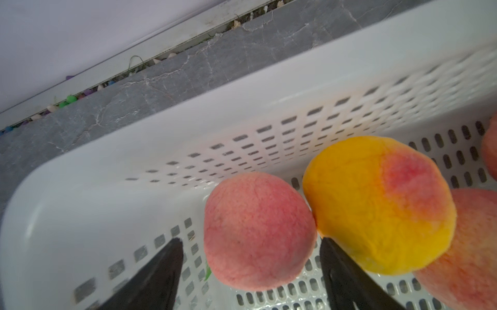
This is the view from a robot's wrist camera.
The move that takes the tool tip to the white basket located at column 80, row 193, in its own frame, is 7.4 centimetres left, 3.9 centimetres up and 0.4 centimetres back.
